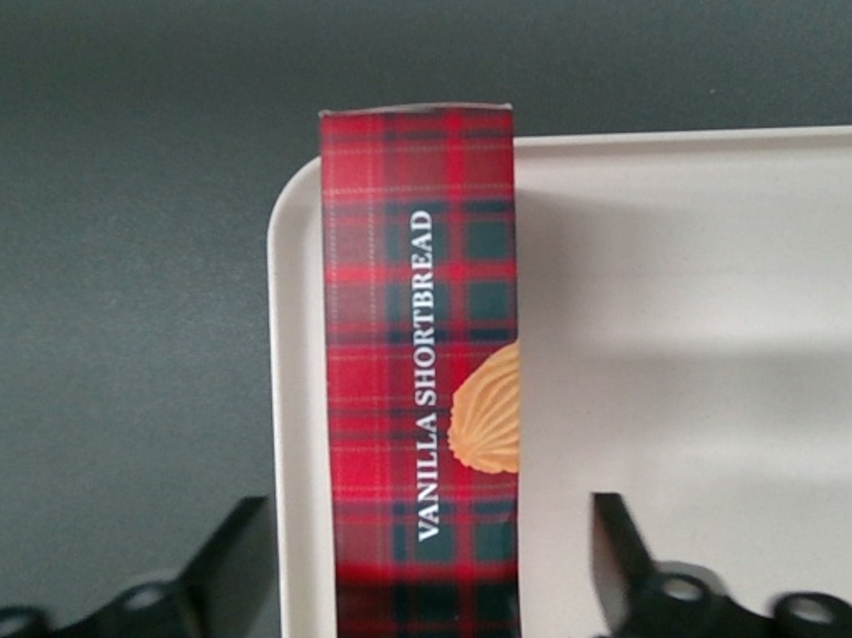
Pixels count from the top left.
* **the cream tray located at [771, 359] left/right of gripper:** Right
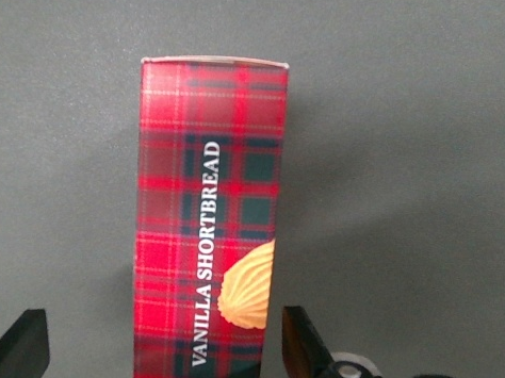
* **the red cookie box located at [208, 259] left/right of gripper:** Right
